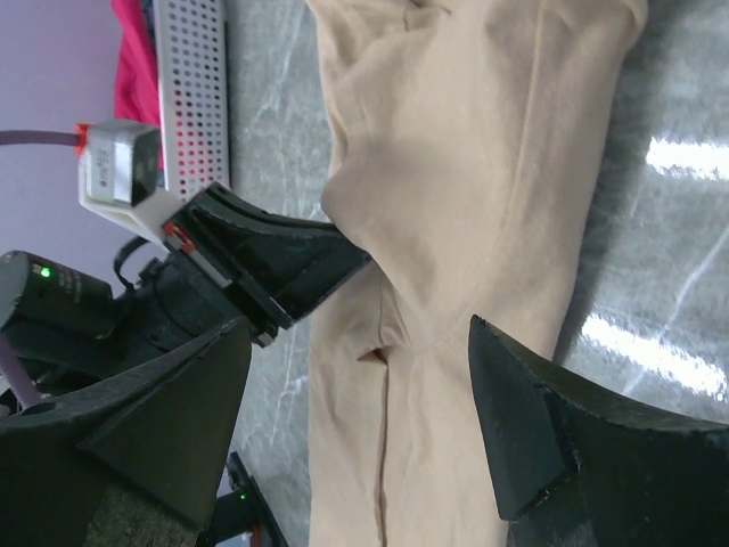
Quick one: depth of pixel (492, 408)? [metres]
0.115 metres.
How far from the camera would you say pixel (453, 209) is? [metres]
0.232 metres.
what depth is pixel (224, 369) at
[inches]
4.9 inches.
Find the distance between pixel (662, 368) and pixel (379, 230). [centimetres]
15.4 centimetres.
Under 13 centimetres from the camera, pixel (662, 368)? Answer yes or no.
No.
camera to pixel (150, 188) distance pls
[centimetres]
26.3 centimetres.
